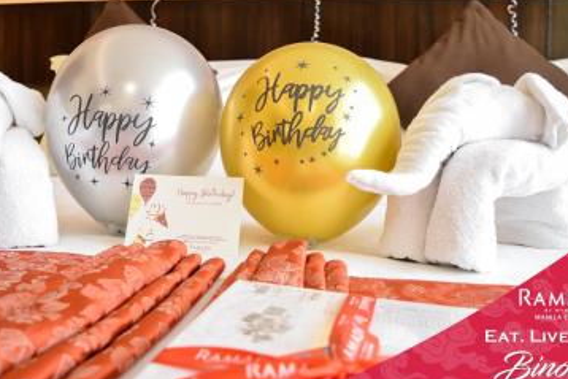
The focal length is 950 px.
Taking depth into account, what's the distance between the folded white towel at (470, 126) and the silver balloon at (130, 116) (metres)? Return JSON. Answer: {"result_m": 0.53}
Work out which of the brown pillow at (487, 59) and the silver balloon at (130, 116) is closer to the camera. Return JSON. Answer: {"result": "silver balloon"}
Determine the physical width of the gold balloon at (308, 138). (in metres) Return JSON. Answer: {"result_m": 0.27}
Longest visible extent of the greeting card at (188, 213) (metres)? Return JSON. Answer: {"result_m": 0.17}
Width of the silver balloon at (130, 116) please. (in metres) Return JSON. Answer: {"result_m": 0.29}
